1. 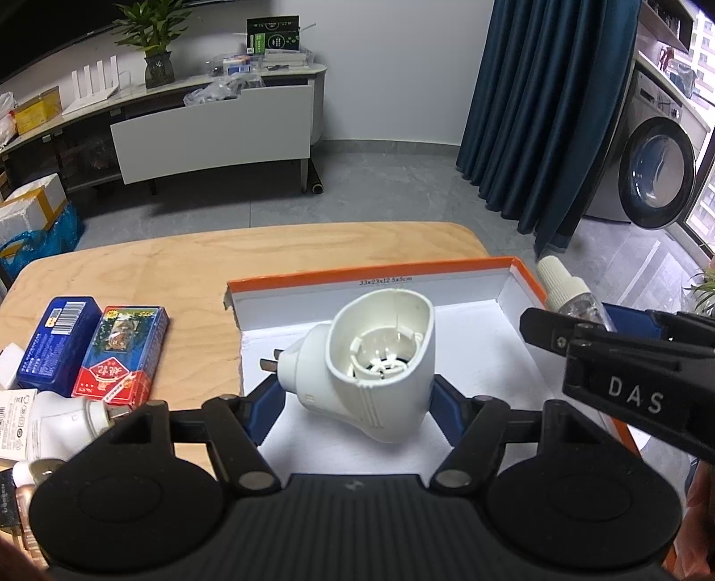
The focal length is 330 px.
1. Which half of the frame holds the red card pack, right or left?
left
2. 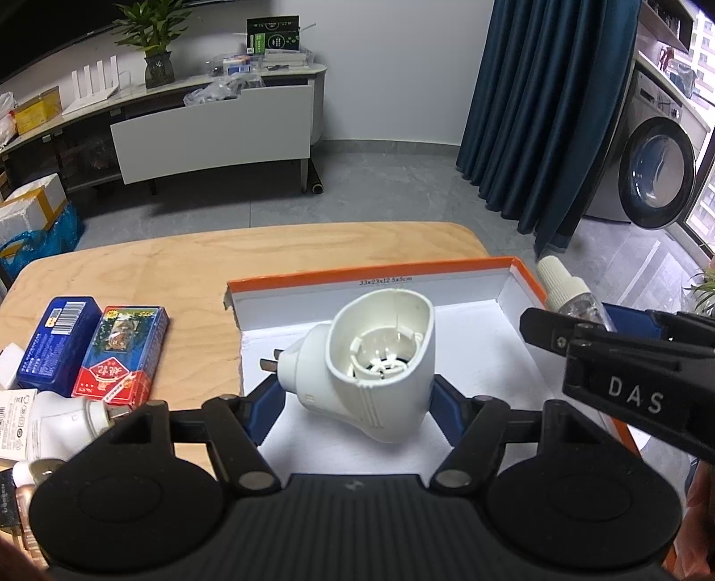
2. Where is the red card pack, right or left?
left
